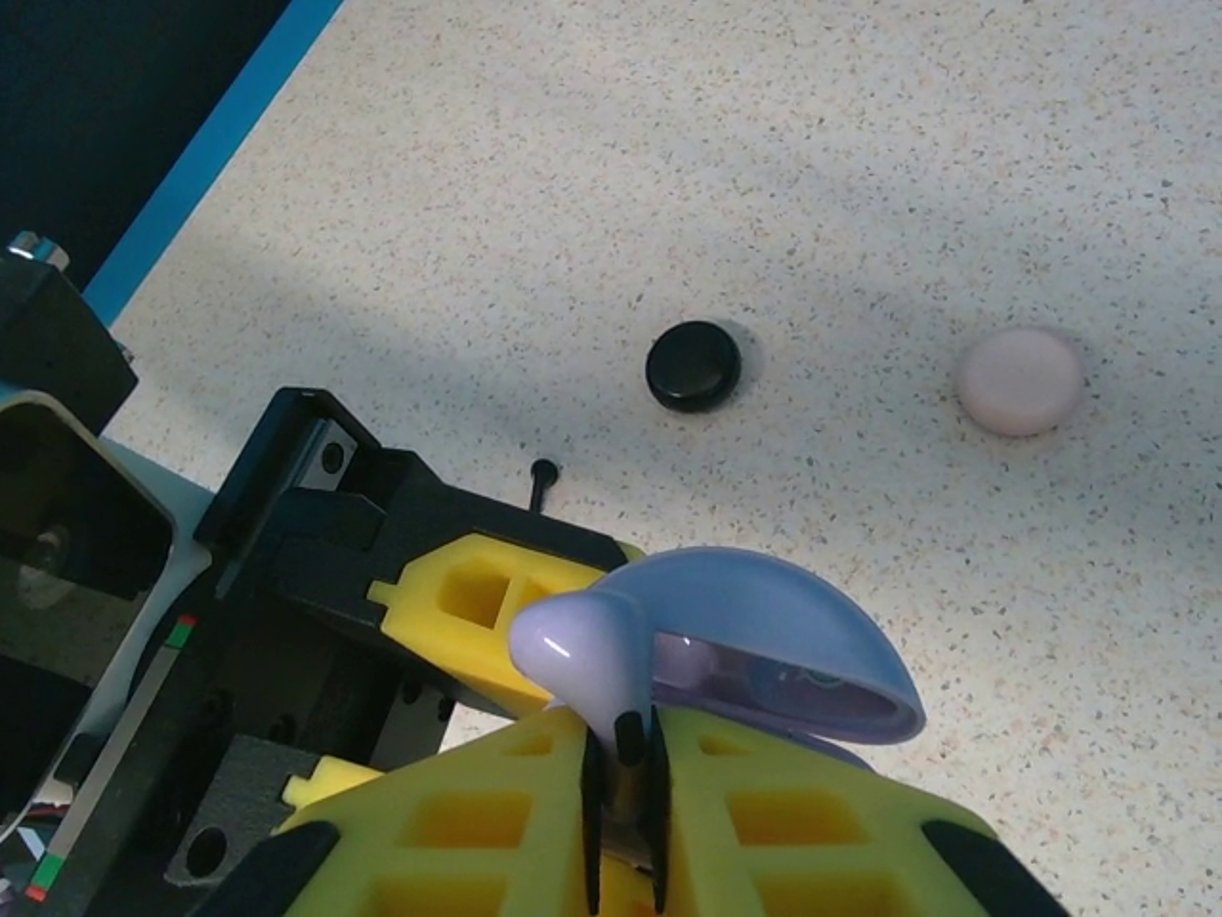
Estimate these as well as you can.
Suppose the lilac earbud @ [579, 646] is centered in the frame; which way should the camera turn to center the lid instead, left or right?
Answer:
Right.
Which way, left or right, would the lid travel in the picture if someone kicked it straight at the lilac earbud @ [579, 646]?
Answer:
Left.
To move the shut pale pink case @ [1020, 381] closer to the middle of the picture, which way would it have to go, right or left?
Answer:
Left.
